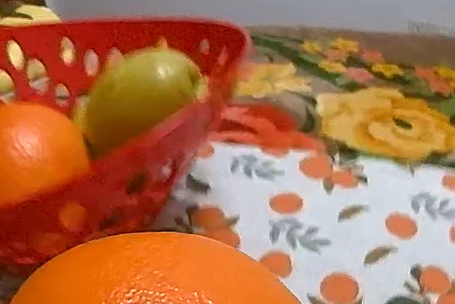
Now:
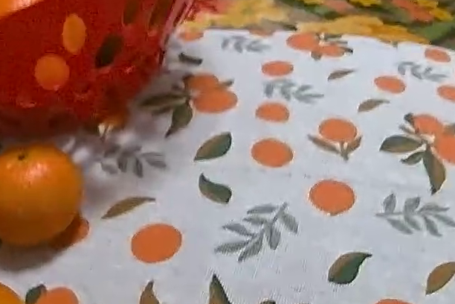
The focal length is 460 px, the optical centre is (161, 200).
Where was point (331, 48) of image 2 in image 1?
[346, 175]
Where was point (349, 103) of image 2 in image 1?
[355, 252]
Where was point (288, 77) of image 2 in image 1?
[296, 216]
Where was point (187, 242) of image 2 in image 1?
out of view
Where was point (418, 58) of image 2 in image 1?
[434, 187]
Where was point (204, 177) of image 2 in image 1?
out of view
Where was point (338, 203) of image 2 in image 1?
out of view
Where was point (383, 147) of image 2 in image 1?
out of view
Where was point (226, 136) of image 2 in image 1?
hidden
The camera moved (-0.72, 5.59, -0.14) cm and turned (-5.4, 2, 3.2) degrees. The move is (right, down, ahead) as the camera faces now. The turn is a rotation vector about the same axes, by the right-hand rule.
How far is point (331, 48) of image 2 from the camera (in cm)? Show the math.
Same point in image 1: (346, 175)
Lens distortion: too large to triangulate
Depth by eye ≈ 28.8 cm
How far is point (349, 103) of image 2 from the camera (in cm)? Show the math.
Same point in image 1: (355, 252)
Lens distortion: too large to triangulate
Depth by eye ≈ 24.0 cm
